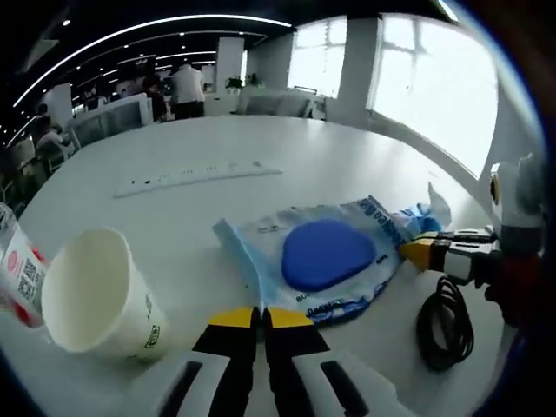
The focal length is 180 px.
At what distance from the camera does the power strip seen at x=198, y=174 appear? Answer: Roughly 28.1cm
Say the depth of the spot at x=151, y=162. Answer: Roughly 32.1cm
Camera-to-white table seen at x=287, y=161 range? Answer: Roughly 32.6cm
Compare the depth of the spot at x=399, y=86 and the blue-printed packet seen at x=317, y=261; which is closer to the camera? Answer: The blue-printed packet seen at x=317, y=261
